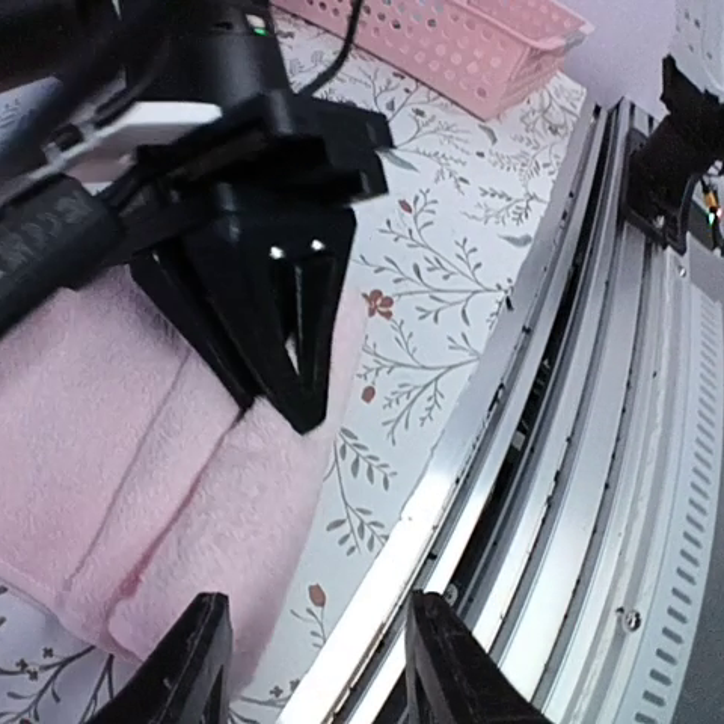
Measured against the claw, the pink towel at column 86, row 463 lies left.
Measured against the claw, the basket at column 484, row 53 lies right.
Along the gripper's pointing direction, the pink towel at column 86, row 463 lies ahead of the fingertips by 0.073 metres.
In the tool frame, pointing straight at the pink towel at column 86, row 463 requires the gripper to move down.
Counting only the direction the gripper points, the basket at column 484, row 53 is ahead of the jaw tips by 0.335 metres.
